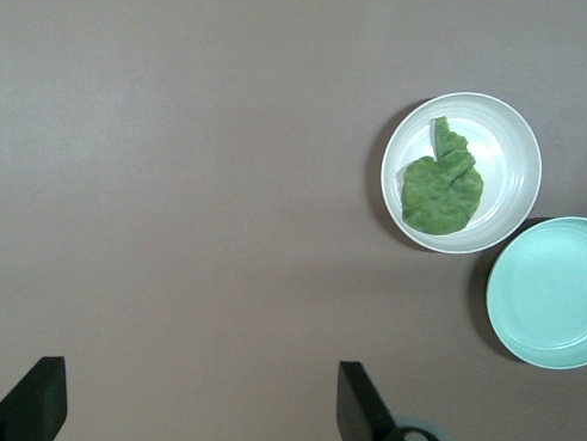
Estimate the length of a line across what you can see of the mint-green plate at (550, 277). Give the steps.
Actual size ~ 19.2 cm
Edges: (548, 220), (548, 367)
Size in pixels = 367 - 220 = 147 px
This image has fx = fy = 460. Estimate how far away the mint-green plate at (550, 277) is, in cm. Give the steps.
Distance = focal length * actual size / size in pixels = 460 * 19.2 / 147 = 60.1 cm
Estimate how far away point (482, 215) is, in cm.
58.5
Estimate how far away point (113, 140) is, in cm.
58.5
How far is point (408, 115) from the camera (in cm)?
55.6
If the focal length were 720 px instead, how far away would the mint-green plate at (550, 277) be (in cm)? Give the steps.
Distance = focal length * actual size / size in pixels = 720 * 19.2 / 147 = 94.0 cm
